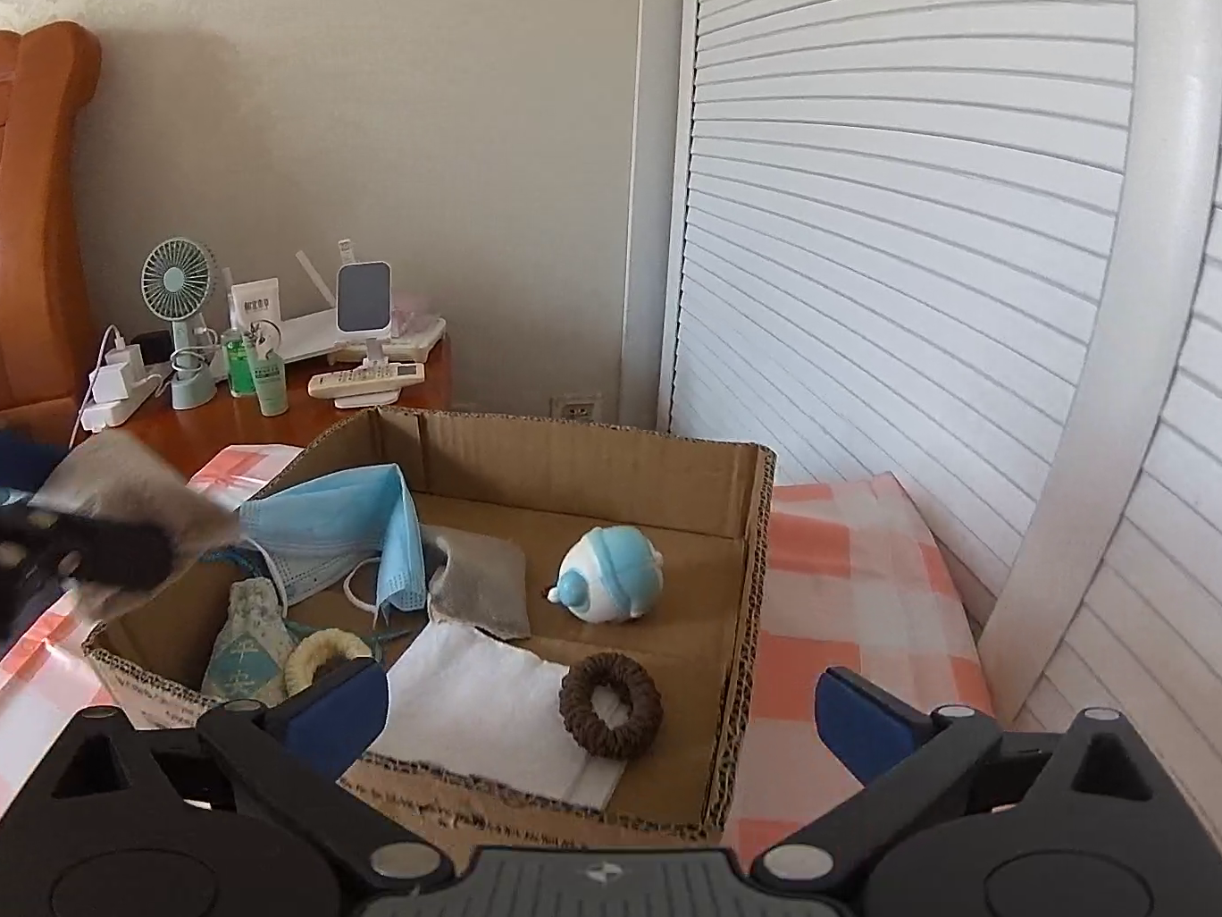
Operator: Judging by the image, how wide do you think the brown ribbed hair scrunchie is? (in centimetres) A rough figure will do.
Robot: Approximately 4 centimeters.
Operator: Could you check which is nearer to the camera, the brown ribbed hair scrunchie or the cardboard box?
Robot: The brown ribbed hair scrunchie.
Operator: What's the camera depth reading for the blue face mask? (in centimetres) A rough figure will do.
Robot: Approximately 32 centimeters.
